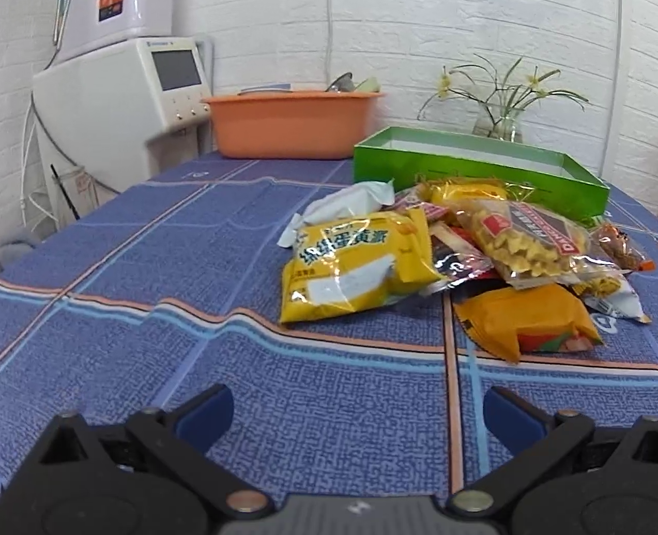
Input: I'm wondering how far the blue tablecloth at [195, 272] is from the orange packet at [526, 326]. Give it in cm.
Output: 23.7 centimeters.
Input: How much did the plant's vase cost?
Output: I can't tell the vase's price from a photo.
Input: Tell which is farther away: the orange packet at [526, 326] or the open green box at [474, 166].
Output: The open green box.
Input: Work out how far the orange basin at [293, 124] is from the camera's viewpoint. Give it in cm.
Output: 59.4 centimeters.
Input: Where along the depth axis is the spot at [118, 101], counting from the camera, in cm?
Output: 65.4 centimeters.
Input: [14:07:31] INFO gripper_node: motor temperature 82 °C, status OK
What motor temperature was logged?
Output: 82 °C
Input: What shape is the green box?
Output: Rectangular, shallow and open-topped
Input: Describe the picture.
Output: A gripper faces a pile of packaged snacks on a table with a patterned cloth, with a basin, an open box, a plant and a pale machine behind them against a white brick wall.
